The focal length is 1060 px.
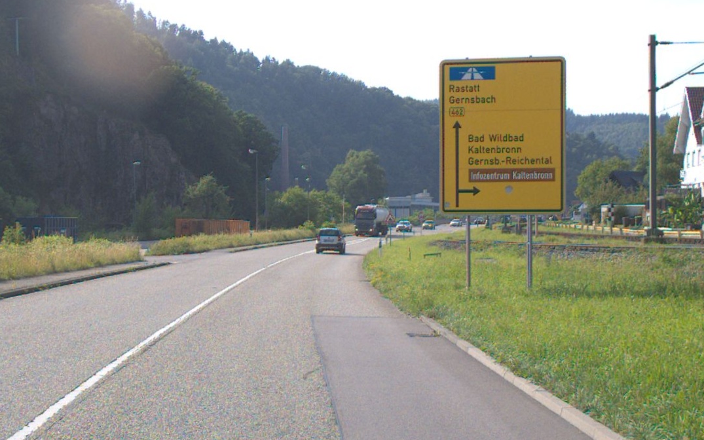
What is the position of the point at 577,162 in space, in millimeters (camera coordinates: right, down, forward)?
(4507, -1095, 21471)

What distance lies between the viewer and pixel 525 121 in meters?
21.6

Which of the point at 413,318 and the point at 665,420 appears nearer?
the point at 665,420

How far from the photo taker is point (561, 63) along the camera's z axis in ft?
70.6

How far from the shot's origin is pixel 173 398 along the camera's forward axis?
981 centimetres

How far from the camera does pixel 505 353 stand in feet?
41.9

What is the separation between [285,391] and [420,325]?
821 centimetres

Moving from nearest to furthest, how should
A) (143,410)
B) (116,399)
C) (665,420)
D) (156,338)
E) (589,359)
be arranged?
1. (665,420)
2. (143,410)
3. (116,399)
4. (589,359)
5. (156,338)

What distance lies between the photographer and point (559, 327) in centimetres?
1448

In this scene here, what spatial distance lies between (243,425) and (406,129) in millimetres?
14022

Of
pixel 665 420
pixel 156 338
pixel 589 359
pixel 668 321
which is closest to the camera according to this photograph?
pixel 665 420

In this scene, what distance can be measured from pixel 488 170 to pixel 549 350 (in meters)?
9.96

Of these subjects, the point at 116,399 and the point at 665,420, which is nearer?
the point at 665,420

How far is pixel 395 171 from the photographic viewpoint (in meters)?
21.9

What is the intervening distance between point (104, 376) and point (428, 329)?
25.4 ft

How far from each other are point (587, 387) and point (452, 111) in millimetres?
12687

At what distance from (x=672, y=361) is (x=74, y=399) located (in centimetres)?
585

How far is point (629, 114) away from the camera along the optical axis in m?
21.3

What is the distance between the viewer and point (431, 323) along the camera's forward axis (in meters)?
18.7

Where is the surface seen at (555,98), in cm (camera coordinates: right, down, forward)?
(407, -232, 2153)

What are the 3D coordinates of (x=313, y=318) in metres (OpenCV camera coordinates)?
(-0.71, 1.73, 19.46)

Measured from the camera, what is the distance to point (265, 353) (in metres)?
13.6

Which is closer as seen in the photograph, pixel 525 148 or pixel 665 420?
pixel 665 420
